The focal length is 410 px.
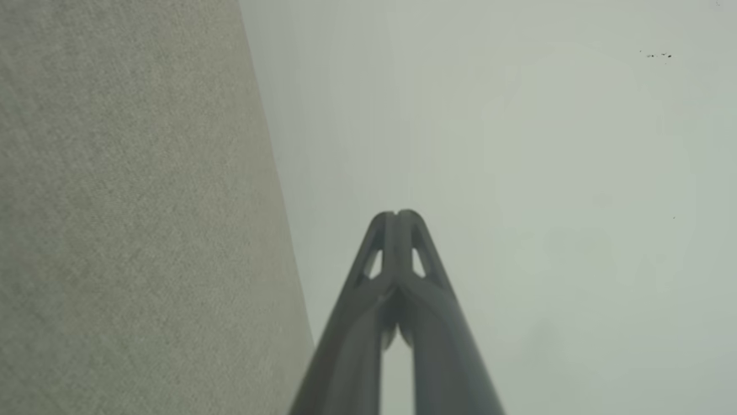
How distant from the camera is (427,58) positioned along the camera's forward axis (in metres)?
0.562

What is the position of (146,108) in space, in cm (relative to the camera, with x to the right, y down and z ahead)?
(-11.1, -5.0, 21.4)

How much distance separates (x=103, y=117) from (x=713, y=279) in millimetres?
960

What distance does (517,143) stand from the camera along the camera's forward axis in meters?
0.622

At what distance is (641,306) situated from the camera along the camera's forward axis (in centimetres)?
80.1

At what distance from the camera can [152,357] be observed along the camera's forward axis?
0.735ft

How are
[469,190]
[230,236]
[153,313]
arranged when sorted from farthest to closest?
[469,190] > [230,236] > [153,313]

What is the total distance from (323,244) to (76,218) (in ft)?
2.061

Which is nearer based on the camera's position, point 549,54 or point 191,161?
point 191,161

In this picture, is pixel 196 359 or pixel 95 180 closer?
pixel 95 180

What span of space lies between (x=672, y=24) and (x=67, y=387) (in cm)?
68.5

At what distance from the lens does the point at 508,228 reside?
0.725 meters

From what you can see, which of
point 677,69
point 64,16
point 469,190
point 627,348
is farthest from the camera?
point 627,348

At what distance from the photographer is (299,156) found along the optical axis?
26.87 inches

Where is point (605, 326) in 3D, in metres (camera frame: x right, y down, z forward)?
(0.514, 0.260, 0.844)

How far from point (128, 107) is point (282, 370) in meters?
0.297

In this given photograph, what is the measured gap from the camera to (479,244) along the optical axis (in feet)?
2.486

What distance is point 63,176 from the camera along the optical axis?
168 millimetres

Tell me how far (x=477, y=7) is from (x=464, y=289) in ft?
1.773

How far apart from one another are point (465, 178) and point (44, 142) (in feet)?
1.926

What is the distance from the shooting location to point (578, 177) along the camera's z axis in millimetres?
644

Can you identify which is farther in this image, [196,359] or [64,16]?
[196,359]

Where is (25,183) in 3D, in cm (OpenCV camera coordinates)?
(-12.1, -0.9, 15.3)
